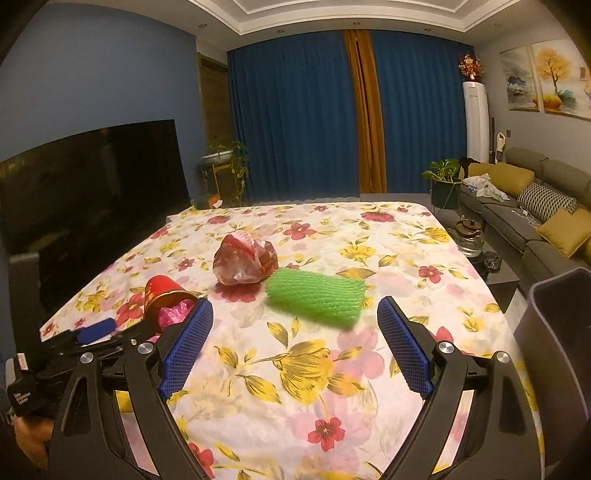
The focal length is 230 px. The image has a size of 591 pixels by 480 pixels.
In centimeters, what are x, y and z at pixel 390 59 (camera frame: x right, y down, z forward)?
(125.7, -237.9, 206.2)

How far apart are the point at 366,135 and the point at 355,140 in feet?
0.524

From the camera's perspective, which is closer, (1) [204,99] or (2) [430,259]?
(2) [430,259]

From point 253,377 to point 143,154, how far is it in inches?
61.54

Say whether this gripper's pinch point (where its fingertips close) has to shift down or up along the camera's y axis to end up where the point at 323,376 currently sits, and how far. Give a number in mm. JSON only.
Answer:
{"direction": "down", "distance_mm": 88}

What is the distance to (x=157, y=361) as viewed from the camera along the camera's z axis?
2.55 inches

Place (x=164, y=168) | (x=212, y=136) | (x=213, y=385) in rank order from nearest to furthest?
(x=213, y=385) < (x=164, y=168) < (x=212, y=136)

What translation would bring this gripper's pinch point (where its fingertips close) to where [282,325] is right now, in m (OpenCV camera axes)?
(-0.015, 0.060, 0.124)

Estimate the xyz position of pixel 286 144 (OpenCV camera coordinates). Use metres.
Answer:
(-0.106, -1.309, 2.873)

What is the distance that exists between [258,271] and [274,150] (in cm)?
294.0

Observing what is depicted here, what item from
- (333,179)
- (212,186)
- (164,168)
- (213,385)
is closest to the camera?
(213,385)

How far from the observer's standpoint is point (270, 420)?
0.147 metres

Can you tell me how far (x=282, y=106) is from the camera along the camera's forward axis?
8.717 ft

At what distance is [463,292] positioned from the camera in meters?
0.240

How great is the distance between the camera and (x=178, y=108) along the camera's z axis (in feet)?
5.521

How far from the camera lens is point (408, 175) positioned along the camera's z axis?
2709 mm

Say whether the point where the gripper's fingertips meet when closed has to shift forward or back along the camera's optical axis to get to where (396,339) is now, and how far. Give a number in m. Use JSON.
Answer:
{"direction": "back", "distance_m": 0.042}

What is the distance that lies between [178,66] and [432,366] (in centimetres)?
258.8

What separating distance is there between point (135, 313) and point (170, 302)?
0.127m

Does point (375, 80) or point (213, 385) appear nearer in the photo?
point (213, 385)

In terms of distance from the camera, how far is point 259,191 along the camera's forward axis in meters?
3.228

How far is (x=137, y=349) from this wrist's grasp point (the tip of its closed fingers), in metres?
0.089

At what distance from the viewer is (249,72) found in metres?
2.488

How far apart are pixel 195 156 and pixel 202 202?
1.992ft

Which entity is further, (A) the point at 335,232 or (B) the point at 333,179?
(B) the point at 333,179

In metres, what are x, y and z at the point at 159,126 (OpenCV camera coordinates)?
(-0.982, -0.840, 1.297)

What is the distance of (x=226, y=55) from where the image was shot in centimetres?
237.7
